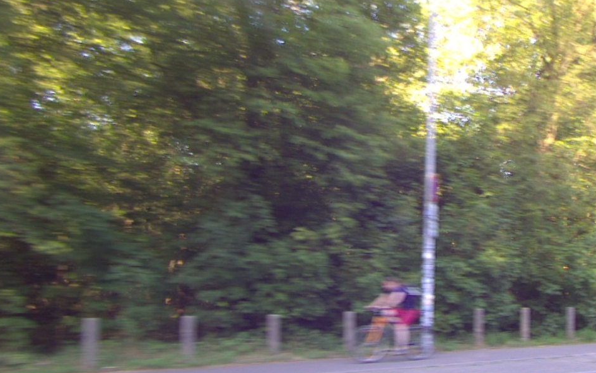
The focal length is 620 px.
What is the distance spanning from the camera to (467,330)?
14294mm

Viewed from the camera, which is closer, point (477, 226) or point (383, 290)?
point (477, 226)

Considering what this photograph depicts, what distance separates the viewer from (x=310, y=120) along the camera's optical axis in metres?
12.6

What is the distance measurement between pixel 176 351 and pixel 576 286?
33.7 feet

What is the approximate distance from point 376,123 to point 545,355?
548 cm

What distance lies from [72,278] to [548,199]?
1232cm

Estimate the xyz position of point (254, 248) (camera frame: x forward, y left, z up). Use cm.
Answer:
(1248, 84, -118)

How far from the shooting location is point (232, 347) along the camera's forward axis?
11.6 metres

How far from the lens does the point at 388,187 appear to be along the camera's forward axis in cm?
1641

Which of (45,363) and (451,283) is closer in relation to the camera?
(45,363)

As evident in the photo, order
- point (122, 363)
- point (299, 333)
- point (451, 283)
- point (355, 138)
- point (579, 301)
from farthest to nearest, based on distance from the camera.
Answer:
point (579, 301) → point (451, 283) → point (299, 333) → point (355, 138) → point (122, 363)

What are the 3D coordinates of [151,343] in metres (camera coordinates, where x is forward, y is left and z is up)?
(12.17, 2.80, -2.90)

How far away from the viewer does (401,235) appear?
14584mm

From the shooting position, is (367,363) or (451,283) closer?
(367,363)

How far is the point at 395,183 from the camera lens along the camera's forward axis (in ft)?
59.7

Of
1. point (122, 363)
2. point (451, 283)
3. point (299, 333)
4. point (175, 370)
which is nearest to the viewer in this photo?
point (175, 370)

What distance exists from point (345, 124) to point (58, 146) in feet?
20.1

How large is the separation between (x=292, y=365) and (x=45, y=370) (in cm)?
380

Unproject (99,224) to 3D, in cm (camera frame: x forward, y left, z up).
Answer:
(1230, 368, -71)

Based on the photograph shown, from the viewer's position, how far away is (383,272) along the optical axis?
14.1 meters

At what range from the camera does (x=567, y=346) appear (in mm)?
12183

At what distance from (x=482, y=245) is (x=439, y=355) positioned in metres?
4.29

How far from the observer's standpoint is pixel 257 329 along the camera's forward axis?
512 inches
